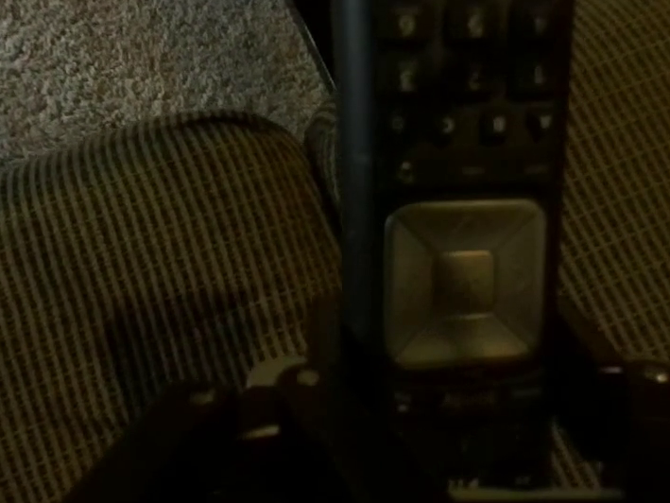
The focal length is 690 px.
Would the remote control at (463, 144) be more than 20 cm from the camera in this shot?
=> No
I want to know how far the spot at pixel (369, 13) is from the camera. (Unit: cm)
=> 12.8 cm
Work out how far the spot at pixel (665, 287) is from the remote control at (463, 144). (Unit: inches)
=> 7.0 in
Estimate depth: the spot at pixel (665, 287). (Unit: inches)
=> 10.8 in
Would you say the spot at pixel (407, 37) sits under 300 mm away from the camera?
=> Yes
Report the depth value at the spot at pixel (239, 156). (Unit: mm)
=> 305 mm
